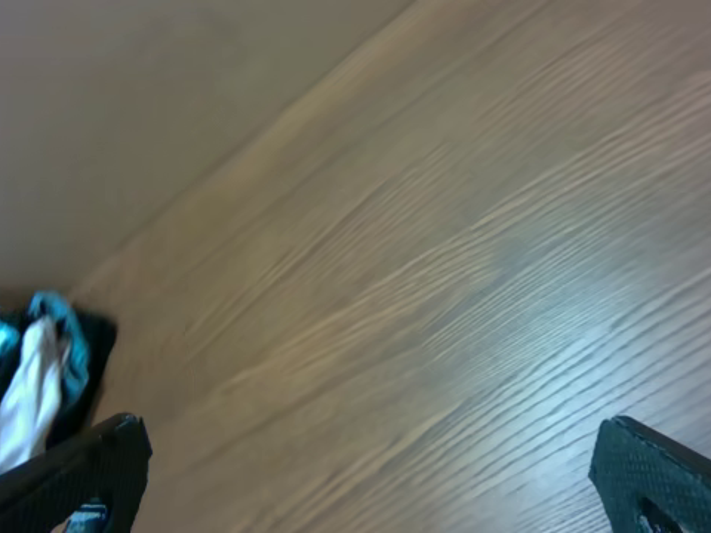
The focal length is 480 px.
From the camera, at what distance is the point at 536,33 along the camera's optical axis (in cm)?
55.7

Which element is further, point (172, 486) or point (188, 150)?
point (188, 150)

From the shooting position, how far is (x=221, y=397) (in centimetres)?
62.1

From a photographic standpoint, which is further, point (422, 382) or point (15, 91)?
point (15, 91)

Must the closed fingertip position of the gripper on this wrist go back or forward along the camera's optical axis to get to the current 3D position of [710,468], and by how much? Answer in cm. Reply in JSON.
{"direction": "back", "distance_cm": 2.8}

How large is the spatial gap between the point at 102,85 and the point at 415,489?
645 millimetres

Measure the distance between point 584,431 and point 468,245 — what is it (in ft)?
0.690

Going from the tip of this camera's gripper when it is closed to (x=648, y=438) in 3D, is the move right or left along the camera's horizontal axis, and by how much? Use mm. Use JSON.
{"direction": "right", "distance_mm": 46}

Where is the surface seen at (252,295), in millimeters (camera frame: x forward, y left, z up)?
(658, 139, -39)

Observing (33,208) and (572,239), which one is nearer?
(572,239)

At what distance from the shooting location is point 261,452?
0.557m

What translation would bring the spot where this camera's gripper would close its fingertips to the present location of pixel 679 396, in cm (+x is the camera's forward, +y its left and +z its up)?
(26.8, -24.9, -6.6)

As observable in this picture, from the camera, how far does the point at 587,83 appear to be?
0.499 m

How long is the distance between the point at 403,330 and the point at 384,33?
0.458m

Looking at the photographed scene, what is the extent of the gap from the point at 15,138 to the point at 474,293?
66.2 centimetres

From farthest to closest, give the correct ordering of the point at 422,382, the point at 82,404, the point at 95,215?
the point at 95,215, the point at 82,404, the point at 422,382

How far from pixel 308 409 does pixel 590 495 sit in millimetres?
293

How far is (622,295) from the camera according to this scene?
1.343 feet

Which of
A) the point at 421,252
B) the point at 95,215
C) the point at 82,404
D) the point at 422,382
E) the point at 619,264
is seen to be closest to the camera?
the point at 619,264

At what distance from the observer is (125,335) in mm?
783

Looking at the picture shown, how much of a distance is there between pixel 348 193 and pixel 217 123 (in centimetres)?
27.6

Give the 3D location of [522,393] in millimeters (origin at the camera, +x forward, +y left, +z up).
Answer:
(427, -150, -114)

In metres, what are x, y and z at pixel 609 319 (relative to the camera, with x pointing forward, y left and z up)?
(0.409, -0.221, -0.046)

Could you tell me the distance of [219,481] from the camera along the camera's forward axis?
1.885ft

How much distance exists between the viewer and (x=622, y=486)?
8.4cm

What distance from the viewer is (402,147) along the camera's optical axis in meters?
0.608

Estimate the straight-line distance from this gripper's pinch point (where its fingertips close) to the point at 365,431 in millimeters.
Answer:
424
